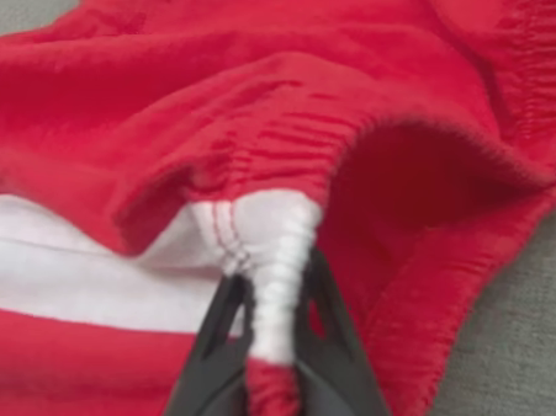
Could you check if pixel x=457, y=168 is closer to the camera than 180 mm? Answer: yes
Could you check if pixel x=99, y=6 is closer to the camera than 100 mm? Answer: no
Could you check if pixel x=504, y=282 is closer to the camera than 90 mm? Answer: no
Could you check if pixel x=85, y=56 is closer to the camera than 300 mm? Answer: yes
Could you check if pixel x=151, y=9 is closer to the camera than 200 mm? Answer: no
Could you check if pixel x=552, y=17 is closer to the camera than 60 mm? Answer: no
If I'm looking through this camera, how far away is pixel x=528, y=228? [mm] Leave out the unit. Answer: 138
